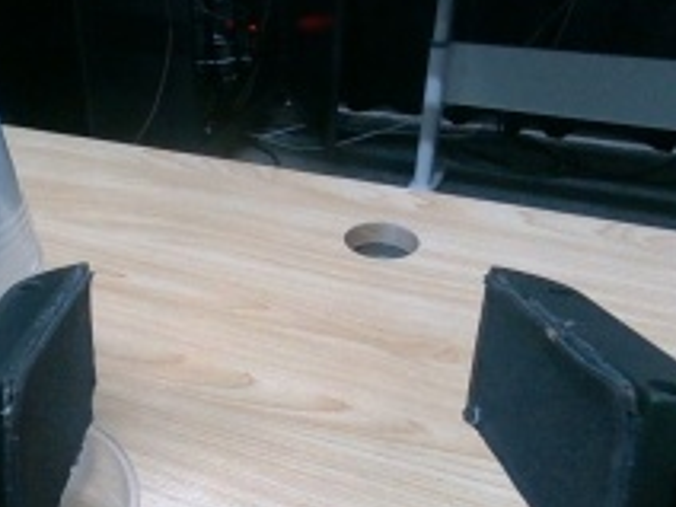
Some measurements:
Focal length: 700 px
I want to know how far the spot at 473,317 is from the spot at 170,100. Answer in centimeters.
141.3
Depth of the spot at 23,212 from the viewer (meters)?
0.228
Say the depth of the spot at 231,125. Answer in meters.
2.058
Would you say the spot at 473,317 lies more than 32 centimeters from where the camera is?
yes
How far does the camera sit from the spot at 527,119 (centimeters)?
221.5
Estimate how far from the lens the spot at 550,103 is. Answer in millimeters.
1716
